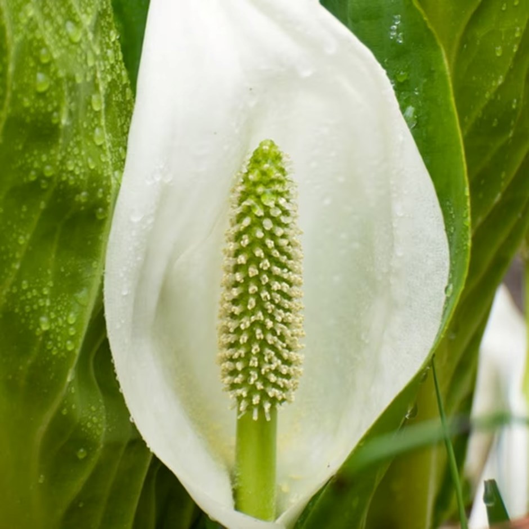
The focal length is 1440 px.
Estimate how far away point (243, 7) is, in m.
0.330
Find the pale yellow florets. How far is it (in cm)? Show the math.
Pixel: (261, 286)
Opposite edges: (256, 417), (265, 140)
Size in the image = sqrt((265 - 256)**2 + (417 - 140)**2) = 277 px
Actual size ~ 6.5 cm
Depth = focal length * actual size / size in the image = 1440 * 6.5 / 277 = 33.8 cm
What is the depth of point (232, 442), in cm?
36.4
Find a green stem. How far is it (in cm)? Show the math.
Pixel: (256, 466)
Opposite edges: (256, 516), (260, 413)
Size in the image = sqrt((260 - 256)**2 + (516 - 413)**2) = 103 px
Actual size ~ 2.5 cm
Depth = focal length * actual size / size in the image = 1440 * 2.5 / 103 = 35.0 cm
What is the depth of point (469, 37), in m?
0.383
